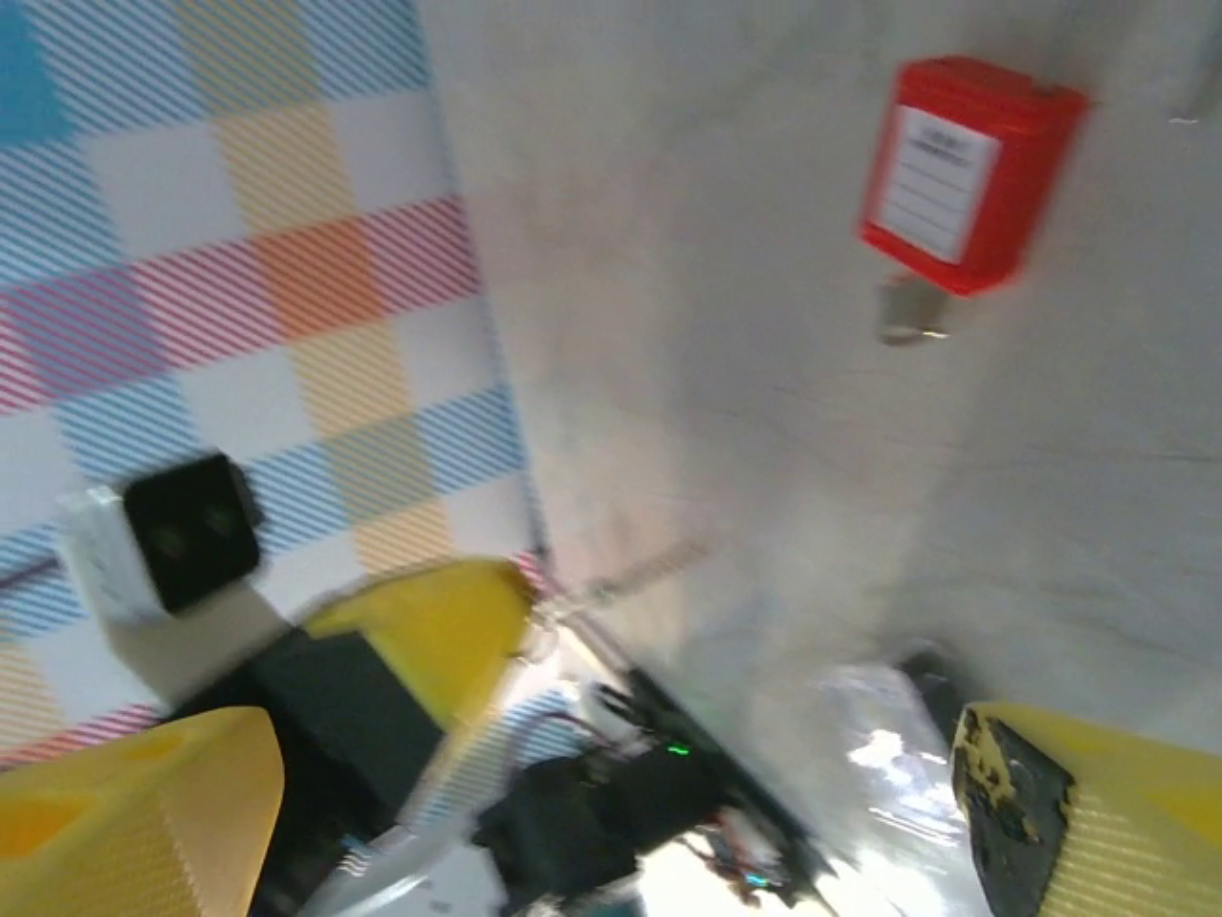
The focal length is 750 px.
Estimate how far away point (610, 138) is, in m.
0.355
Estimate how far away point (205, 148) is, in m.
0.566
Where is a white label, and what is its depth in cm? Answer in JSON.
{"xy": [944, 157], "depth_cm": 17.5}
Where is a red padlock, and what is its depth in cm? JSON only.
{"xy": [978, 134], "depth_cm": 16.5}
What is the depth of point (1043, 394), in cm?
19.5
